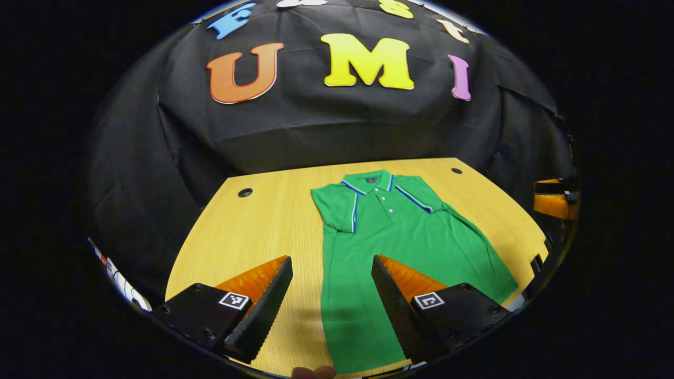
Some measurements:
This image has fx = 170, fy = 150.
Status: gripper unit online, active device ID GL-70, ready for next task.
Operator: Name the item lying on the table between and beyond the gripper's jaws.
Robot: It is a short-sleeved polo shirt.
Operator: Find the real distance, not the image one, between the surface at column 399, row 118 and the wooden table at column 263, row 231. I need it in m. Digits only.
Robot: 0.617
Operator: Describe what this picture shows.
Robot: A wide-angle view past two black and orange gripper jaws shows a green polo shirt laid on a light wooden table, with colourful letters on a black cloth behind it.
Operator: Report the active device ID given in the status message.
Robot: GL-70
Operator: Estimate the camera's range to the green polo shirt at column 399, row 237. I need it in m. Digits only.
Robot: 0.308
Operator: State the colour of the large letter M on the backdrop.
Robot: Bright yellow.
